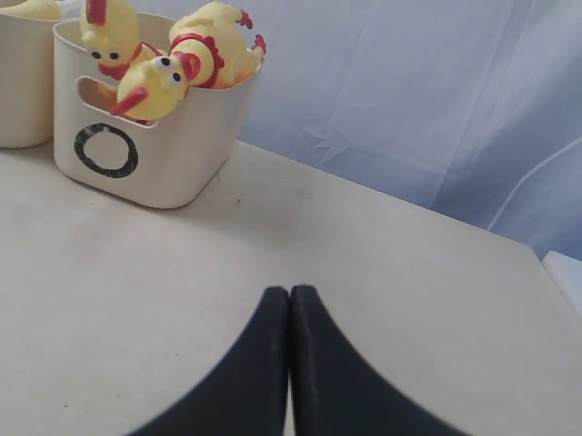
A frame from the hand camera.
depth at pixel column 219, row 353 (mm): 344
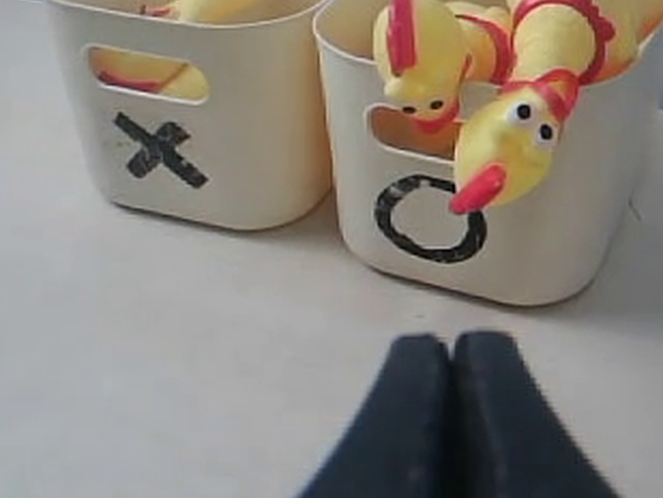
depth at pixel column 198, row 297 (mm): 613
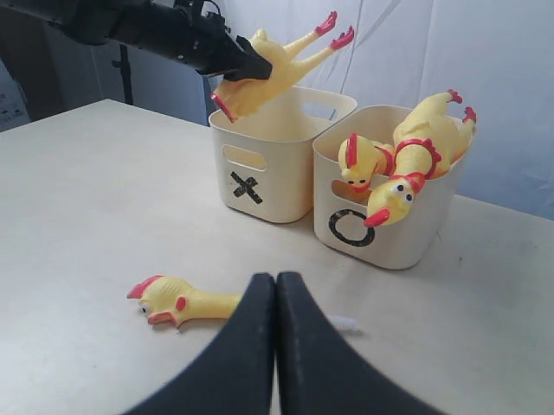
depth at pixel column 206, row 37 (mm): 452
